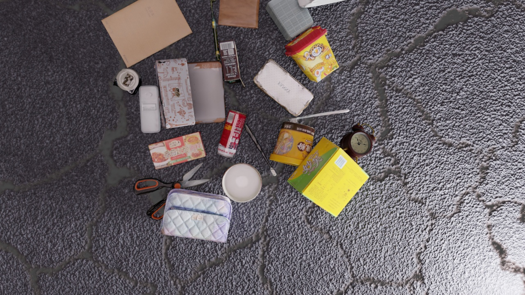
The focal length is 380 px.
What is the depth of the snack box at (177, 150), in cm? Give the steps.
Opposite edges: (151, 157), (202, 143)
Real size across the line of sight ≈ 15.6 cm
Apparent size = sqrt((202 - 151)^2 + (157 - 143)^2) = 53 px
Depth = focal length * real size / apparent size = 380 * 15.6 / 53 = 111.8 cm
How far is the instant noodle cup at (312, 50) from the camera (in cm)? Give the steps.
Opposite edges: (300, 34), (329, 74)
Real size across the line of sight ≈ 13.7 cm
Apparent size = sqrt((329 - 300)^2 + (74 - 34)^2) = 49 px
Depth = focal length * real size / apparent size = 380 * 13.7 / 49 = 106.2 cm
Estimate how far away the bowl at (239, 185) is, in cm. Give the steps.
Opposite edges: (221, 183), (262, 182)
Real size across the line of sight ≈ 11.8 cm
Apparent size = sqrt((262 - 221)^2 + (183 - 182)^2) = 41 px
Depth = focal length * real size / apparent size = 380 * 11.8 / 41 = 109.4 cm
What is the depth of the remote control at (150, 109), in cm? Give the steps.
Opposite edges: (148, 85), (151, 133)
Real size across the line of sight ≈ 13.8 cm
Apparent size = sqrt((151 - 148)^2 + (133 - 85)^2) = 48 px
Depth = focal length * real size / apparent size = 380 * 13.8 / 48 = 109.2 cm
